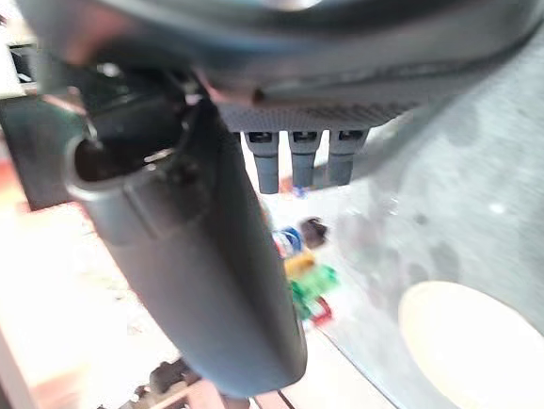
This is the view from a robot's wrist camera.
Q1. Is the gap between the camera and point (375, 113) smaller than 2 in? (Y/N)
A1. N

Q2. What's the distance to point (396, 263) from the camera position?
A2. 15.9 in

Q3. Which has more distance from the camera: point (390, 1) or point (511, 165)?
A3. point (511, 165)

Q4. distance camera point (543, 80)
A4. 8.3 in

Q5. For this image, is point (412, 271) less than 29 in away from the camera? (Y/N)
A5. Y

Q6. Depth of point (258, 355) from the viewer?
A6. 3.1 in

